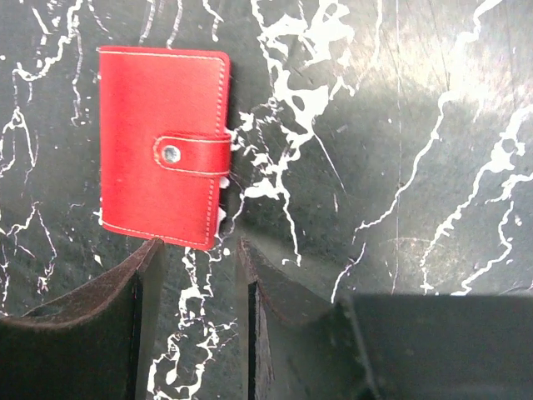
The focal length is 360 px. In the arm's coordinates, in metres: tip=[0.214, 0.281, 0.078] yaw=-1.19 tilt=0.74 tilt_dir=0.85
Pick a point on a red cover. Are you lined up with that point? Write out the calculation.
Red cover: pixel (165, 141)
Spot straight below the gripper: (244, 211)
Offset right in the picture ≈ -0.037 m
Offset up in the picture ≈ 0.041 m
Picture right, in the arm's axes = (cos(yaw), sin(yaw)) = (cos(-1.19), sin(-1.19)) = (0.372, -0.928)
Picture up, in the arm's axes = (-sin(yaw), cos(yaw)) = (0.928, 0.372)
Move = offset right · picture right + offset up · picture up = -0.037 · (0.372, -0.928) + 0.041 · (0.928, 0.372) = (0.024, 0.050) m
Target = tip + move = (0.214, 0.281) + (0.024, 0.050) = (0.238, 0.331) m
Distance to move = √(0.024² + 0.050²) = 0.055 m
Lined up (within 0.02 m)? 0.055 ≥ 0.02, so no
